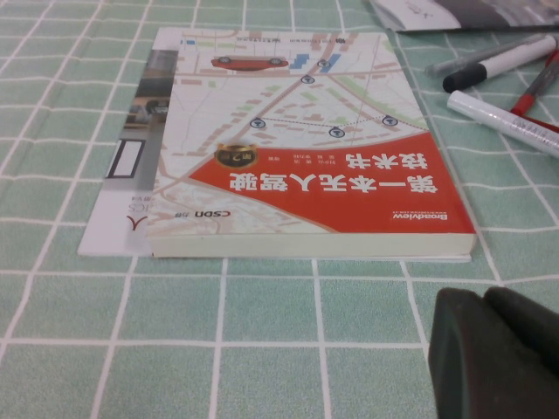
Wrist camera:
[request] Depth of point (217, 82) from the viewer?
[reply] Around 41.7 centimeters
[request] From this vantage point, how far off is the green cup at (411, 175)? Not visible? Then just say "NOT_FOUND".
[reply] NOT_FOUND
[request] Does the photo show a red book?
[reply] Yes
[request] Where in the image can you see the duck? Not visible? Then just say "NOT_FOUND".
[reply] NOT_FOUND
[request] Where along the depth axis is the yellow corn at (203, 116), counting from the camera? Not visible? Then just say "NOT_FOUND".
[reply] NOT_FOUND
